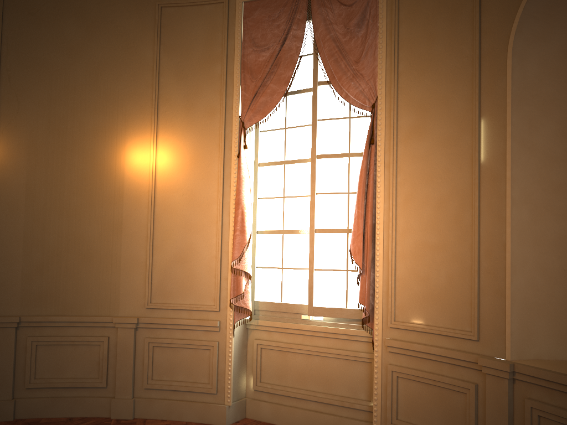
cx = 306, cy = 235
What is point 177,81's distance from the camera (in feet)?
14.7

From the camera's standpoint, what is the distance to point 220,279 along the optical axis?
4.31 m

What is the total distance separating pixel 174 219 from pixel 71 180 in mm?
998

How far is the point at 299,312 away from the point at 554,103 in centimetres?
248

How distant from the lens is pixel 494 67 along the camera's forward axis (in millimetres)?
2992

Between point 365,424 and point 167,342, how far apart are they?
1.84 m

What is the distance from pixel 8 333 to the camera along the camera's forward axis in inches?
167

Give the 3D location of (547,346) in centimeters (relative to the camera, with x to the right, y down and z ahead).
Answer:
(141, 65, 286)

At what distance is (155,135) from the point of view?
4.47 meters

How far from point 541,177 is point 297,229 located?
204cm

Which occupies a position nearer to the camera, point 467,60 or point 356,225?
point 467,60

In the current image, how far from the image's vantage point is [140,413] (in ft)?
14.2

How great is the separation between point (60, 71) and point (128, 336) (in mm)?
2486

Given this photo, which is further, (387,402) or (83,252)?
(83,252)

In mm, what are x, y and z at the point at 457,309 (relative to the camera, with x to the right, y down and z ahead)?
(963, 472, 3134)

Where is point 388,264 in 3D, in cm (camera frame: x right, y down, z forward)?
(59, 21, 353)

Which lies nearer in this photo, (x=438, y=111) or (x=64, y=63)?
(x=438, y=111)

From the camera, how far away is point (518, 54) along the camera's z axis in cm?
291

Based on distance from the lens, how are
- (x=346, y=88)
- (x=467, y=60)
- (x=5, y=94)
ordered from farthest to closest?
(x=5, y=94), (x=346, y=88), (x=467, y=60)

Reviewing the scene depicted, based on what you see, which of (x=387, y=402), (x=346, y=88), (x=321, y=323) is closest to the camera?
(x=387, y=402)

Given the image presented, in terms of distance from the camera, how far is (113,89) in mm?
4518

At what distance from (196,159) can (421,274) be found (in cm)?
227

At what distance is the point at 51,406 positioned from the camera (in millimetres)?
4312
